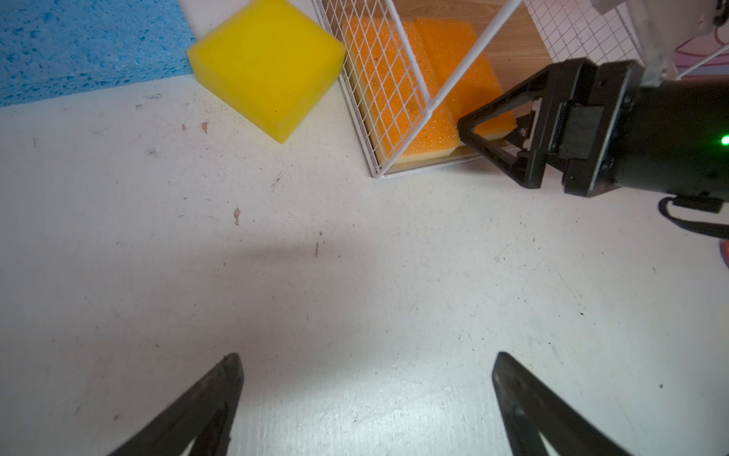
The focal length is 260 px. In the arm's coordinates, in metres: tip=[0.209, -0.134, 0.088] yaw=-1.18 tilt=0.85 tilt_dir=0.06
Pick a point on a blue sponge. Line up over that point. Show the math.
Blue sponge: at (74, 46)
Spot straight below the gripper: (321, 346)
Offset right in the image: about -0.158 m
Offset up in the image: about 0.160 m
Image right, in the arm's axes = (cos(yaw), sin(yaw)) = (cos(-1.18), sin(-1.18)) = (0.381, -0.925)
Image up, in the arm's axes = (-sin(yaw), cos(yaw)) = (0.925, 0.381)
Move = offset right * image right + offset up * image up = -0.158 * (0.381, -0.925) + 0.160 * (0.925, 0.381) = (0.088, 0.207) m
Target = tip + move = (0.209, -0.134) + (0.088, 0.207) = (0.297, 0.073) m
Distance to move = sqrt(0.088^2 + 0.207^2) = 0.225 m
Lined up to begin with (within 0.02 m)? 0.225 >= 0.02, so no
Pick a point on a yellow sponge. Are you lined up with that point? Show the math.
Yellow sponge: at (269, 60)
Spot straight below the gripper: (321, 346)
Offset right in the image: about -0.051 m
Offset up in the image: about 0.176 m
Image right, in the arm's axes = (cos(yaw), sin(yaw)) = (cos(-1.18), sin(-1.18)) = (0.381, -0.925)
Image up, in the arm's axes = (-sin(yaw), cos(yaw)) = (0.925, 0.381)
Move = offset right * image right + offset up * image up = -0.051 * (0.381, -0.925) + 0.176 * (0.925, 0.381) = (0.143, 0.114) m
Target = tip + move = (0.209, -0.134) + (0.143, 0.114) = (0.352, -0.020) m
Distance to move = sqrt(0.143^2 + 0.114^2) = 0.183 m
Lined up (within 0.02 m)? 0.183 >= 0.02, so no
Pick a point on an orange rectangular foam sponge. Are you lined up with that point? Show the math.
Orange rectangular foam sponge: at (449, 37)
Spot straight below the gripper: (321, 346)
Offset right in the image: about 0.099 m
Offset up in the image: about 0.249 m
Image right, in the arm's axes = (cos(yaw), sin(yaw)) = (cos(-1.18), sin(-1.18)) = (0.381, -0.925)
Image up, in the arm's axes = (-sin(yaw), cos(yaw)) = (0.925, 0.381)
Move = offset right * image right + offset up * image up = 0.099 * (0.381, -0.925) + 0.249 * (0.925, 0.381) = (0.268, 0.003) m
Target = tip + move = (0.209, -0.134) + (0.268, 0.003) = (0.477, -0.131) m
Distance to move = sqrt(0.268^2 + 0.003^2) = 0.268 m
Lined up (within 0.02 m)? 0.268 >= 0.02, so no
